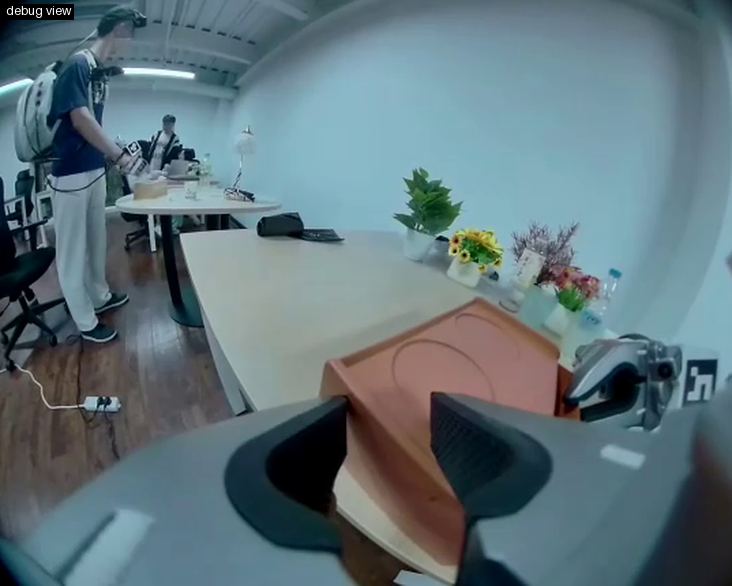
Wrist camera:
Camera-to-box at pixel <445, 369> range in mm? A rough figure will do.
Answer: 140 mm.
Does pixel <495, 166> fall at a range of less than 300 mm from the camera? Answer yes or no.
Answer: No.
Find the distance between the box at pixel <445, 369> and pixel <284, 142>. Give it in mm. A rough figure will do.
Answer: 2700 mm.
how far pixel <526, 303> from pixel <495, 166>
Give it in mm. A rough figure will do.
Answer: 822 mm.
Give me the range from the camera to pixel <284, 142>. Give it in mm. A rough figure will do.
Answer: 1961 mm.
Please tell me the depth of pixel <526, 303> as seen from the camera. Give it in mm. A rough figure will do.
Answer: 401 mm.
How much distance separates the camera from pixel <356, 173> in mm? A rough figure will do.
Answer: 1403 mm.
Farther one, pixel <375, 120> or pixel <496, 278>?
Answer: Pixel <375, 120>.
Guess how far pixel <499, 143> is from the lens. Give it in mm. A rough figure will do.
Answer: 773 mm.
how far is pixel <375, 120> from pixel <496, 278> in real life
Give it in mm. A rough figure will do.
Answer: 1344 mm.
